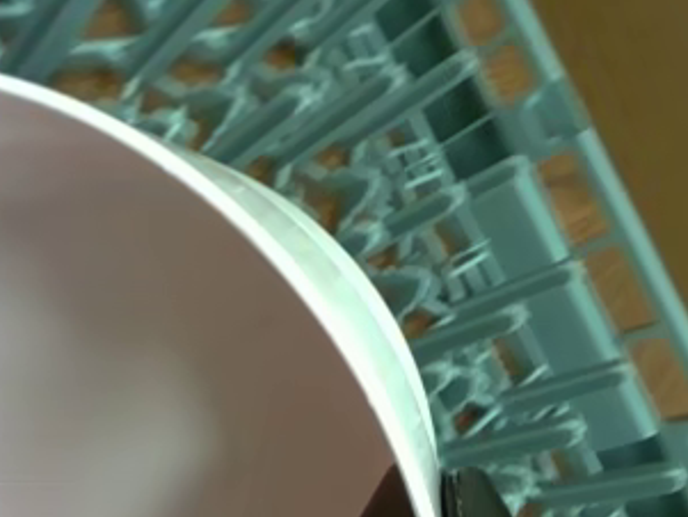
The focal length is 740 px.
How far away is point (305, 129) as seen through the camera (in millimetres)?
356

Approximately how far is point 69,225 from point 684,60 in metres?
0.459

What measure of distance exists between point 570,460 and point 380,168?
6.96 inches

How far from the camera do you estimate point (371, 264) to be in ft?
1.137

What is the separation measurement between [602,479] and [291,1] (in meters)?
0.274

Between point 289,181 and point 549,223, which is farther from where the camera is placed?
point 549,223

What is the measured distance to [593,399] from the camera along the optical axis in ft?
1.221

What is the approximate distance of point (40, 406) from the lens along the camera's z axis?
0.473ft

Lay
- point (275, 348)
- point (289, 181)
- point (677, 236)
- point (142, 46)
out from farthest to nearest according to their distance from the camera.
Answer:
point (677, 236) > point (289, 181) > point (142, 46) > point (275, 348)

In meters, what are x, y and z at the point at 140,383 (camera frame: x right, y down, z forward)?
(-0.037, 0.023, 0.143)

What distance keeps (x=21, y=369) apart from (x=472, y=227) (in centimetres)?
27.6

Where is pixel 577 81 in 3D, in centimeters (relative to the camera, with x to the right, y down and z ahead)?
(17.2, -13.1, 52.8)

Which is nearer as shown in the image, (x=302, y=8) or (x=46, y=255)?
(x=46, y=255)

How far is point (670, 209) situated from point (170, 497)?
0.463 m

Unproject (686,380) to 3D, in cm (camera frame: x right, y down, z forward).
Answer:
(17.3, 6.2, 35.9)

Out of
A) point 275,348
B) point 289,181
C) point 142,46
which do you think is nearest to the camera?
point 275,348

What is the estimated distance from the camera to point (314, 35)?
14.85 inches

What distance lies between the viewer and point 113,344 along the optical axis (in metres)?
0.141

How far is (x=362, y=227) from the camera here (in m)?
0.347

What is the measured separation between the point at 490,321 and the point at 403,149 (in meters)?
0.102

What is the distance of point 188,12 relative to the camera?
275 mm

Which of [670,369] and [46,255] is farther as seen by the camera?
[670,369]

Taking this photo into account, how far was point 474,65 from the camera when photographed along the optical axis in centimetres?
38.1
